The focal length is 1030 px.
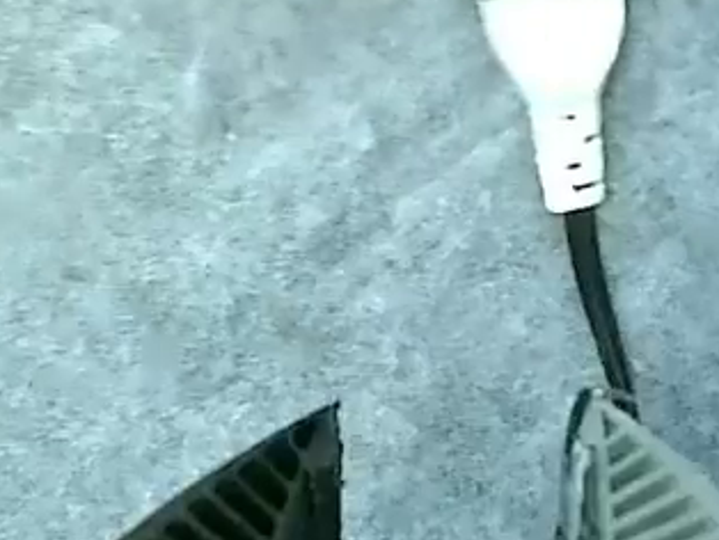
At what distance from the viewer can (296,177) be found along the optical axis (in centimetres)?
16.1

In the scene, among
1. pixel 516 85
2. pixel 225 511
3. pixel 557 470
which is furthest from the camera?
pixel 557 470

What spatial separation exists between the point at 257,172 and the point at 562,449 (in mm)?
69

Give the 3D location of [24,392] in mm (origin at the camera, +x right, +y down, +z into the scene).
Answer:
(-57, 21, 178)

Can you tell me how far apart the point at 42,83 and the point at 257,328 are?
0.050 metres

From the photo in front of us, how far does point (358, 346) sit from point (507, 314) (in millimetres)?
25

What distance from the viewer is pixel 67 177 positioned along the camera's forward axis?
16.4 centimetres

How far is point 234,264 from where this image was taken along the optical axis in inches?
6.56

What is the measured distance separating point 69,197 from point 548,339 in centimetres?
8.0

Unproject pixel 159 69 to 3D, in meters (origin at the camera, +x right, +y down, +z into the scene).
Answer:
(-0.030, -0.030, 0.157)

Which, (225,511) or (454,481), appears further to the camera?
(454,481)

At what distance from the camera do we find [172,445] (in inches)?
7.06

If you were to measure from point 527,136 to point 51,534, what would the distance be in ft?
0.362

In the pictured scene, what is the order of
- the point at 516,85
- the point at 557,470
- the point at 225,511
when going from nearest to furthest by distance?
1. the point at 225,511
2. the point at 516,85
3. the point at 557,470

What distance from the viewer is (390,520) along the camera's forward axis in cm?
18.1

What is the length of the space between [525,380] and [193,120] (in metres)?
0.068

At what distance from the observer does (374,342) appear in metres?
0.169

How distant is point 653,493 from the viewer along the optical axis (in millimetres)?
107

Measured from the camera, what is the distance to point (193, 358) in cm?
17.3

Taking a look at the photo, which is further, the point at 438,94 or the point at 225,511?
the point at 438,94

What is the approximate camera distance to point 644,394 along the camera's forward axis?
169 mm

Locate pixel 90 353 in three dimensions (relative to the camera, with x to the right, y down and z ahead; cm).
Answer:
(-4.5, 1.4, 17.5)

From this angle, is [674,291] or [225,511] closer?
[225,511]
